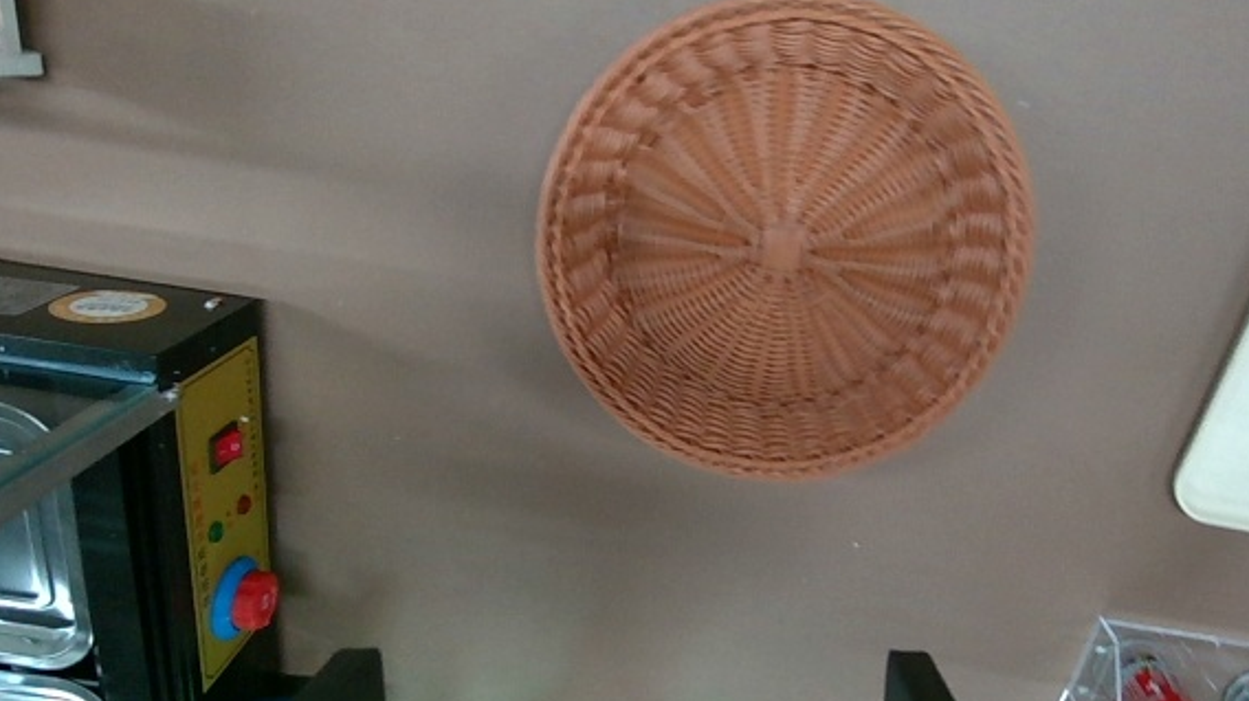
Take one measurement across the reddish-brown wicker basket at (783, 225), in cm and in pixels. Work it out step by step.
True size ≈ 28.9 cm
Edge pixels: (539, 235), (1032, 235)
Size in pixels = 1032 - 539 = 493 px
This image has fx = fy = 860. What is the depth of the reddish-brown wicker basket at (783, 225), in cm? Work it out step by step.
Depth = focal length · true size / size in pixels = 860 · 28.9 / 493 = 50.4 cm
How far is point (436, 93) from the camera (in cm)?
53.0
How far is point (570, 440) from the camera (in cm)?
61.9
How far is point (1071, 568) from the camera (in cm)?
64.7
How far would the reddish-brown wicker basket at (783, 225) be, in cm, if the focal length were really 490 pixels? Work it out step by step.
Depth = focal length · true size / size in pixels = 490 · 28.9 / 493 = 28.7 cm
